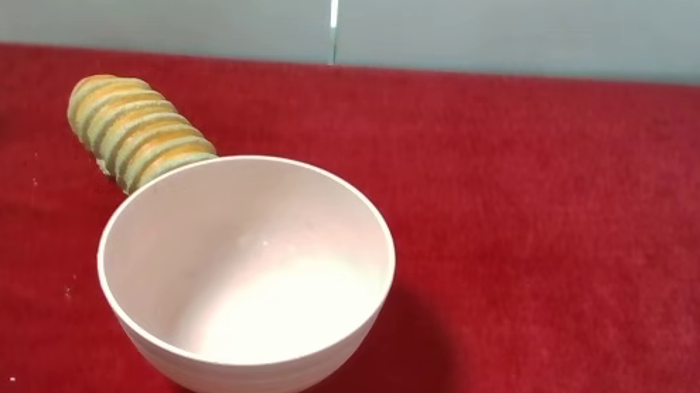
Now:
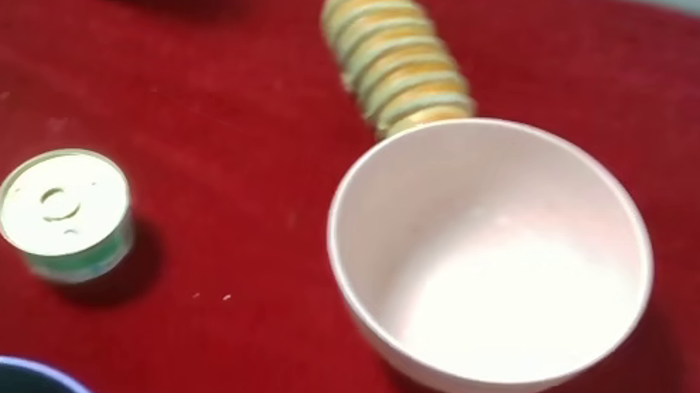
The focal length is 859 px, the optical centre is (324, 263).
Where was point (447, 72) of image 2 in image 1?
[192, 137]
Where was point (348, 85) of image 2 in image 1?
[105, 168]
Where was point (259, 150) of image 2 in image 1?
[25, 242]
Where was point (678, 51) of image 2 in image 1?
[391, 98]
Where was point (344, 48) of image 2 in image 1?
[93, 137]
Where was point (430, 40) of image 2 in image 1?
[172, 114]
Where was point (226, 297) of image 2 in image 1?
[12, 378]
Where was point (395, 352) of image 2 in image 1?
[181, 364]
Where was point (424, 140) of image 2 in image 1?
[176, 185]
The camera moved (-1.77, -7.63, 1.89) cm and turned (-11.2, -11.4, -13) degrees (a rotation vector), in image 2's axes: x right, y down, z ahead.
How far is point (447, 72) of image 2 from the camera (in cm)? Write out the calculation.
Match in image 1: (192, 137)
Lens distortion: small
Without the rotation = (192, 137) rotated by (11.2, 11.4, 13) degrees = (413, -48)
Parallax in y = -48 - 72 = -120 px
Pixels from centre = -48 - 263 = -311 px
Depth = (focal length * move down - pixels from centre * move ahead) / parallax = (859 * (-7.63) - (-311) * 1.89) / (-120) = (-6554.17 - (-587.79)) / (-120) = -5966.38 / (-120) = 49.7 cm
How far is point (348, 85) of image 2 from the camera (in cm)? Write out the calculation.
Match in image 1: (105, 168)
Lens distortion: small
Without the rotation = (105, 168) rotated by (11.2, 11.4, 13) degrees = (320, -31)
Parallax in y = -31 - 85 = -116 px
Pixels from centre = -31 - 263 = -294 px
Depth = (focal length * move down - pixels from centre * move ahead) / parallax = (859 * (-7.63) - (-294) * 1.89) / (-116) = (-6554.17 - (-555.66)) / (-116) = -5998.51 / (-116) = 51.7 cm
